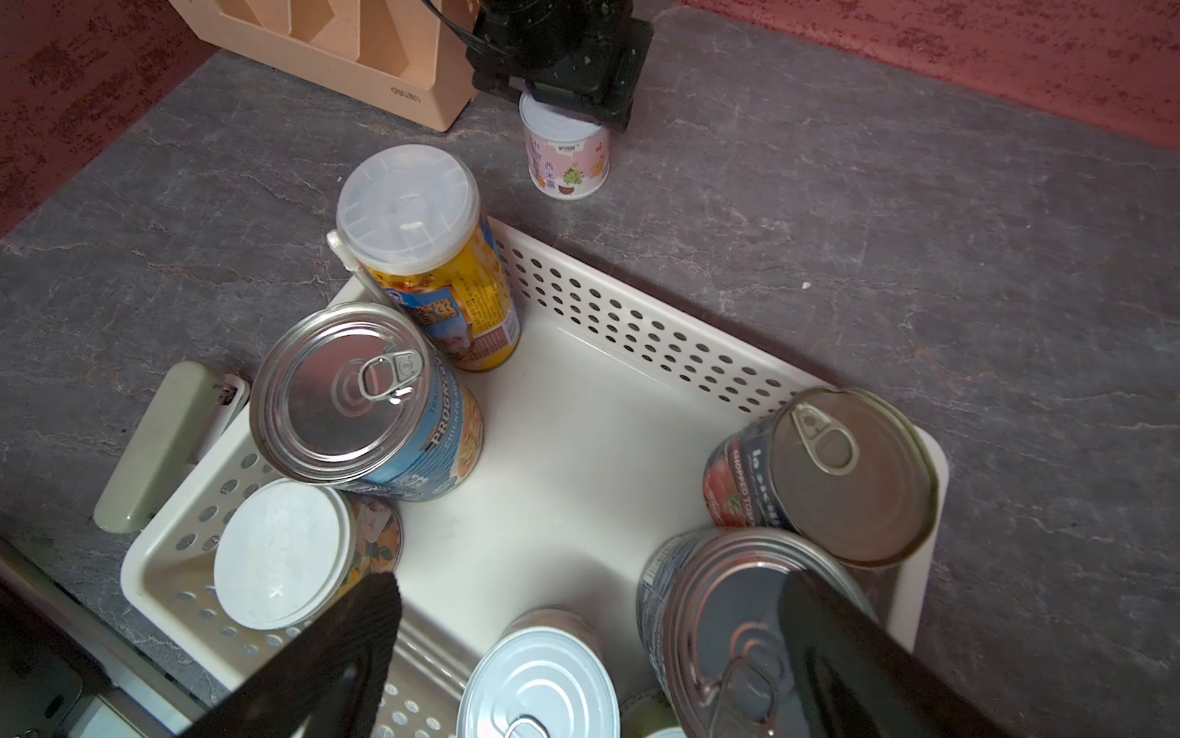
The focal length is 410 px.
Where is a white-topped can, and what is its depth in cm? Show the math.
Position in the image: (538, 685)
Opposite edges: (473, 672), (606, 672)
Size in pixels = 606 - 473 = 133 px
True size: about 6.3 cm
Distance = focal length * true size / size in pixels = 410 * 6.3 / 133 = 19.4 cm
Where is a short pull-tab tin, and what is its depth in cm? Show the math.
Position in the image: (837, 459)
Opposite edges: (806, 449), (844, 425)
Size in pixels = sqrt((844 - 806)^2 + (449 - 425)^2) = 45 px
True size: about 2.1 cm
Distance = focal length * true size / size in pixels = 410 * 2.1 / 45 = 19.1 cm
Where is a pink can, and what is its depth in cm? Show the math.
Position in the image: (567, 142)
Opposite edges: (525, 137), (606, 174)
Size in pixels = sqrt((606 - 525)^2 + (174 - 137)^2) = 89 px
True size: about 7.8 cm
Distance = focal length * true size / size in pixels = 410 * 7.8 / 89 = 35.9 cm
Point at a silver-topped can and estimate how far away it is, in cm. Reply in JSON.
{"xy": [366, 419], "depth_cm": 19.7}
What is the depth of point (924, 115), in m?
0.405
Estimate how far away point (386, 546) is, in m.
0.257
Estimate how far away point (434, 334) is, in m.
0.256
